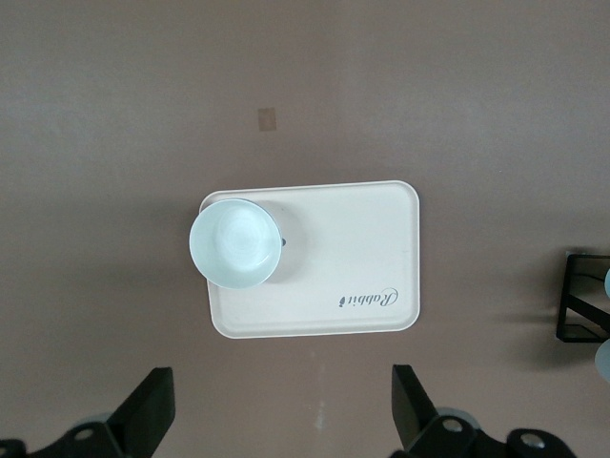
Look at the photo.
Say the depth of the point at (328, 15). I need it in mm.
Approximately 472 millimetres
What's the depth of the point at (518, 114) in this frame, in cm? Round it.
Approximately 49 centimetres
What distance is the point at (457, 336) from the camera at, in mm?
Approximately 553 millimetres
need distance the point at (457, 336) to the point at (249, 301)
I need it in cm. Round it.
Approximately 32 centimetres
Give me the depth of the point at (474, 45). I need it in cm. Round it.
Approximately 47 centimetres
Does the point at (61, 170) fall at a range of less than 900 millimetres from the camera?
Yes
